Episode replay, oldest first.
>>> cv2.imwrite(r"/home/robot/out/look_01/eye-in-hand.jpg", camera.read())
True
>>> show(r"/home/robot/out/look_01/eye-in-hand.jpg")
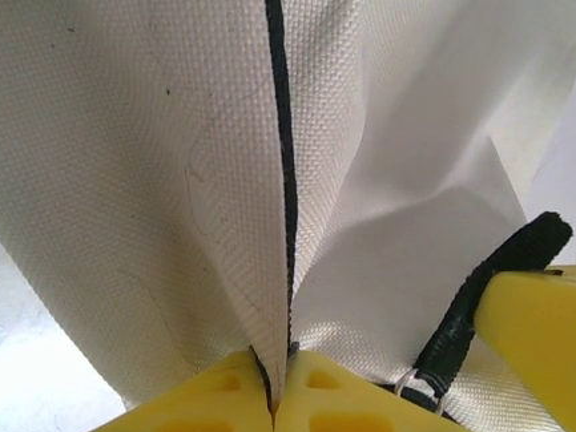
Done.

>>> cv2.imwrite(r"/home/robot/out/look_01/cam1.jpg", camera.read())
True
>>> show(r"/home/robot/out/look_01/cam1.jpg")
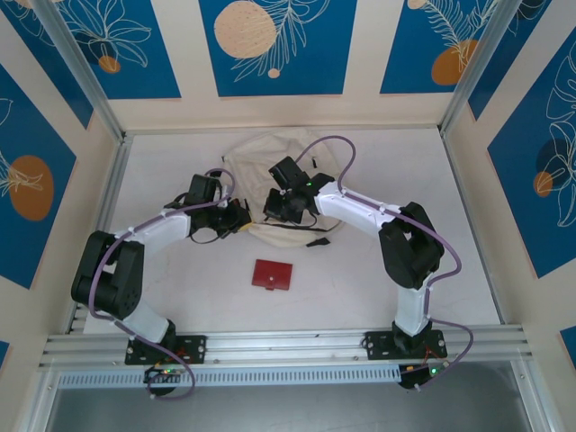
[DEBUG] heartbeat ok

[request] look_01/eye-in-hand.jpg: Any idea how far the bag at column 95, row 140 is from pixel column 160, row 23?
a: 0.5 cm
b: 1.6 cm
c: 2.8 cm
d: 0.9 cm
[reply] c
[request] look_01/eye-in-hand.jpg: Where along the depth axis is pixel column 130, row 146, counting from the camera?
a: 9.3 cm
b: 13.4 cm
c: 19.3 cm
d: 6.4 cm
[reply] a
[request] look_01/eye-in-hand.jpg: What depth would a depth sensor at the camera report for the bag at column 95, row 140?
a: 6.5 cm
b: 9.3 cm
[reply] b
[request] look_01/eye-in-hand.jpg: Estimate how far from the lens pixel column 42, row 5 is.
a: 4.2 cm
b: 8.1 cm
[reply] b
